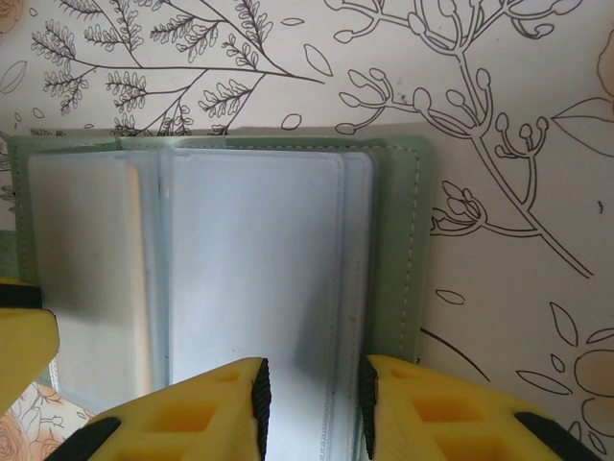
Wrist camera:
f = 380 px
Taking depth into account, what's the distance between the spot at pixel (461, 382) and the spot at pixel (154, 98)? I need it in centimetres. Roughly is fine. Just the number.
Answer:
12
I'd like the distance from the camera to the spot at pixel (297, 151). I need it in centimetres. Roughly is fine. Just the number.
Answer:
10
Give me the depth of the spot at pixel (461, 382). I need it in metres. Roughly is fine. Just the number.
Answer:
0.07
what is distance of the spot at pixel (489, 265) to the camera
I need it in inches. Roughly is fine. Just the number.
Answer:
3
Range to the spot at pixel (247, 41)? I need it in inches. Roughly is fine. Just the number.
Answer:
4
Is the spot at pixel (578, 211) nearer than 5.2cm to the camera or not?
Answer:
No.
